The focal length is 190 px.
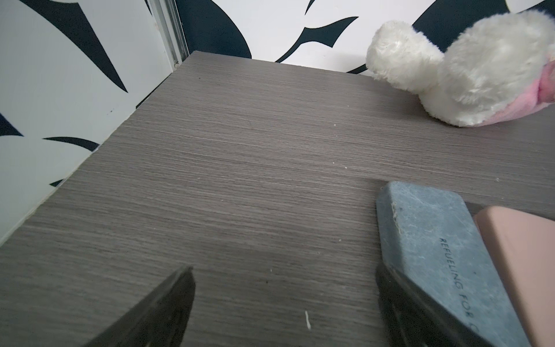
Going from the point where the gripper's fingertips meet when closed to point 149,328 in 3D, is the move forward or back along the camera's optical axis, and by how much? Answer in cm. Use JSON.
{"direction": "back", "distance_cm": 2.8}

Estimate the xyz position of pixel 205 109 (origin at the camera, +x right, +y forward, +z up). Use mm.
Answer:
(-110, 281, 78)

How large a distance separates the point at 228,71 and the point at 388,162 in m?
0.305

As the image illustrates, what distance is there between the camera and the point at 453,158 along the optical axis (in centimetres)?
24.8

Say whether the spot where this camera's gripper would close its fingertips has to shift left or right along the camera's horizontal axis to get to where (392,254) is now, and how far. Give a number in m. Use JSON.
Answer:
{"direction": "right", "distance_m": 0.085}

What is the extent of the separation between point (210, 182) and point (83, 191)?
0.118 meters

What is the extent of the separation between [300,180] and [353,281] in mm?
98

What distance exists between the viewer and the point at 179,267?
0.149 m

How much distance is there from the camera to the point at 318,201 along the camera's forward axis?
0.194 meters

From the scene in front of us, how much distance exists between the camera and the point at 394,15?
33.9 cm

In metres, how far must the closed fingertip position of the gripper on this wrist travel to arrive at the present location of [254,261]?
0.067

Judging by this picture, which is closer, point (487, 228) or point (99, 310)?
point (99, 310)

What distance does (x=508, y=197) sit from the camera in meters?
0.214

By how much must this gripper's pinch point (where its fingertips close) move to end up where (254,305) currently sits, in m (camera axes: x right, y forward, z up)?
(-0.020, 0.042, -0.041)

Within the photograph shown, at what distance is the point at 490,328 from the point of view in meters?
0.112

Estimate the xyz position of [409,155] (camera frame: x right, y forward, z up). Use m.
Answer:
(0.161, 0.245, 0.014)

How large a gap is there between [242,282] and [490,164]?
1.059 feet

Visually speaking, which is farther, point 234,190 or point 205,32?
point 205,32

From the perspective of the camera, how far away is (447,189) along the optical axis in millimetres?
217

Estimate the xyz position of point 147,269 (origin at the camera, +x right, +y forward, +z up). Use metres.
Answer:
(-0.102, 0.146, -0.073)

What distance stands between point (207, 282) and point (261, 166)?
114 millimetres

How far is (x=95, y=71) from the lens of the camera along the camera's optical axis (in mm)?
273

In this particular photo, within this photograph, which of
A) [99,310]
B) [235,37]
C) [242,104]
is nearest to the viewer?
[99,310]

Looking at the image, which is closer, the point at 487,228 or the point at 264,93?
the point at 487,228

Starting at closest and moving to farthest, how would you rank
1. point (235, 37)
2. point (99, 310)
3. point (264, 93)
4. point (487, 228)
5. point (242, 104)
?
1. point (99, 310)
2. point (487, 228)
3. point (242, 104)
4. point (264, 93)
5. point (235, 37)

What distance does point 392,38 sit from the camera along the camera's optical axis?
252 mm

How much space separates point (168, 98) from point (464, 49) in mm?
366
